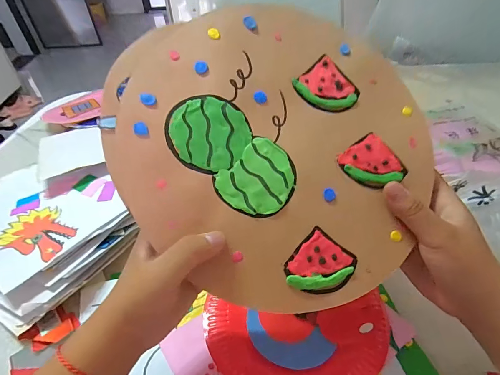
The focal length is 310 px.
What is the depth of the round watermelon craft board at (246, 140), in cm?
23.9
